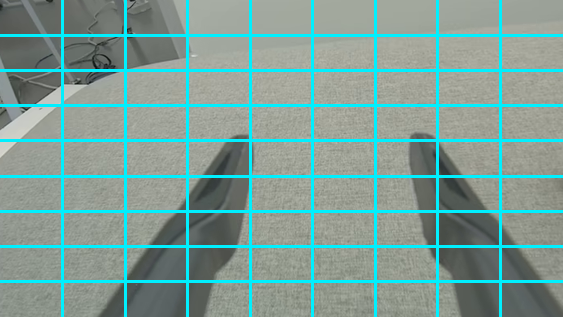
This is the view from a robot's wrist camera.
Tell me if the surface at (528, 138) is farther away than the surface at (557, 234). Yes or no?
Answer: Yes
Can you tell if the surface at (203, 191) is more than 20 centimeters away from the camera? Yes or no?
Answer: No
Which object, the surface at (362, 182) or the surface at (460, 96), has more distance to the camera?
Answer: The surface at (460, 96)
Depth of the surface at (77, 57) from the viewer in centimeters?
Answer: Approx. 152.8 centimeters
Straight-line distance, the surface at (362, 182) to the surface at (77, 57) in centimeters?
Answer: Approx. 158.0 centimeters
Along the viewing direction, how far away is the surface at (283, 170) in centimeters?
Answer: Approx. 26.8 centimeters
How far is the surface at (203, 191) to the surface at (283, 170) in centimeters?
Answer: Approx. 18.2 centimeters
